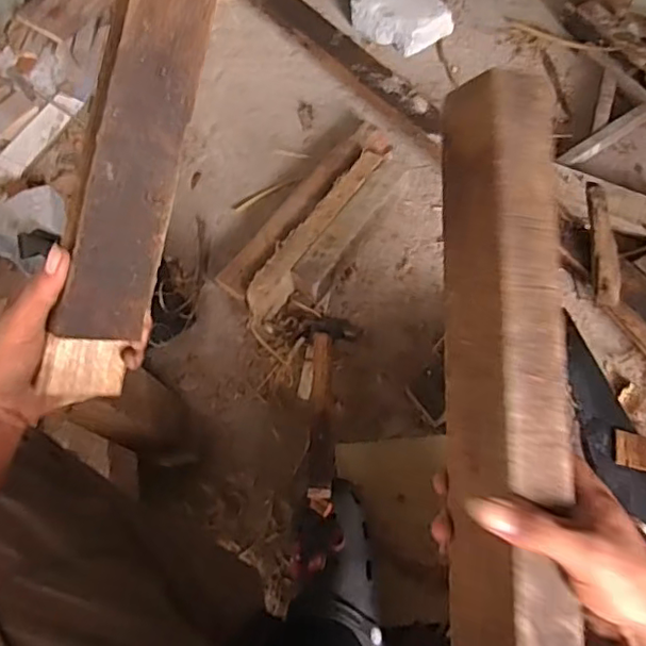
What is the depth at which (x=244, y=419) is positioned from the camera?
87.2cm

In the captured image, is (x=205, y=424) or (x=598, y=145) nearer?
(x=205, y=424)

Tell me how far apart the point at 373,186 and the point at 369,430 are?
35.2cm

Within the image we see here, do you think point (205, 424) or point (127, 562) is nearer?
point (127, 562)

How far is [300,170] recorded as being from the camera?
0.985 m

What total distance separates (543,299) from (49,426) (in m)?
0.714

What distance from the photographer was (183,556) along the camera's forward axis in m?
0.689

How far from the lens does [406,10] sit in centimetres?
102.4

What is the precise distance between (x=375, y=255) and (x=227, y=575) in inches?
18.75

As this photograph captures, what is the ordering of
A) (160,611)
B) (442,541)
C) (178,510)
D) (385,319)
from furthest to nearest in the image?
(385,319)
(178,510)
(160,611)
(442,541)

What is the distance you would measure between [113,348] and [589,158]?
84.3 centimetres

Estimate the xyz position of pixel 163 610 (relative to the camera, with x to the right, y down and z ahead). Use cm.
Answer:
(-12.7, 21.9, 53.3)

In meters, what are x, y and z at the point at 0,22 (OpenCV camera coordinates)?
(-0.629, -0.585, 1.092)

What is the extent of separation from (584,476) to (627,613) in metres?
0.069

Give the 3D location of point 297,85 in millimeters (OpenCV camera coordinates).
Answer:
(-47, -440, 1066)

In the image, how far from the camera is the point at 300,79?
3.519 feet

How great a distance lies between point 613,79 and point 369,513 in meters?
0.820

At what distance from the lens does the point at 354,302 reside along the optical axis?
933 mm

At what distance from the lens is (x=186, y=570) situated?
0.668 metres

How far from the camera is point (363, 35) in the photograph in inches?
42.95

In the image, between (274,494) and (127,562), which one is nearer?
(127,562)

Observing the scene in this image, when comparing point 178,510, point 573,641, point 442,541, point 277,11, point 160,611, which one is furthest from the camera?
point 277,11

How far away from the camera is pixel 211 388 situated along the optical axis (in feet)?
2.921
